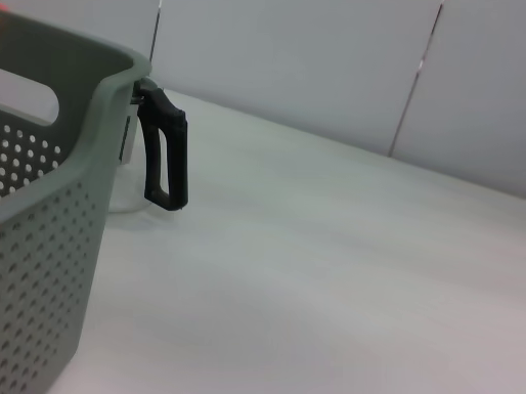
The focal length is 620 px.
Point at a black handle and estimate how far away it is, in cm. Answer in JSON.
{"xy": [159, 115], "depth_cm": 53.3}
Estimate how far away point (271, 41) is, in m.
0.91
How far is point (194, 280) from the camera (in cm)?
50.2
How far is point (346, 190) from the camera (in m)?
0.74
